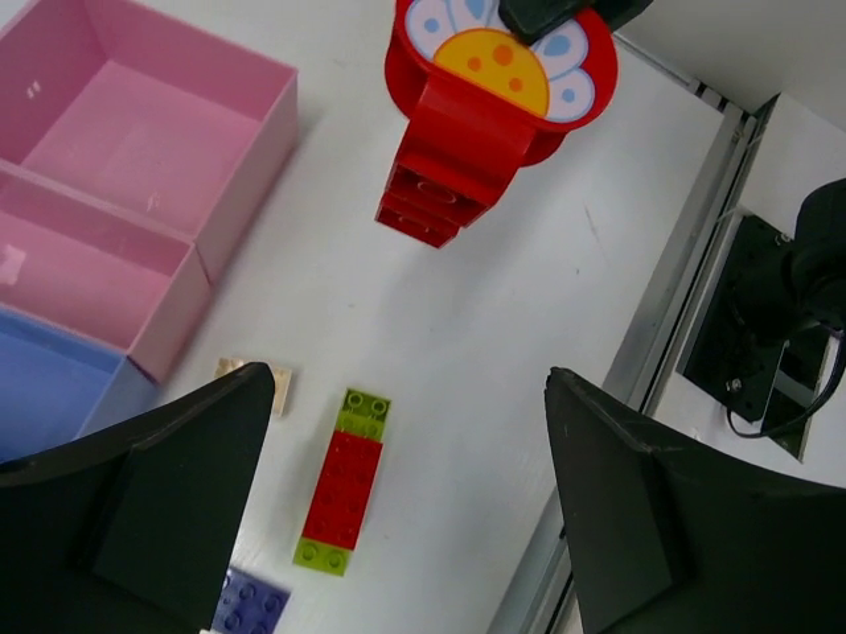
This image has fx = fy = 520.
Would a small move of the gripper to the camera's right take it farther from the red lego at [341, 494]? yes
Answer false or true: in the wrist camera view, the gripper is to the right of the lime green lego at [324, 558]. true
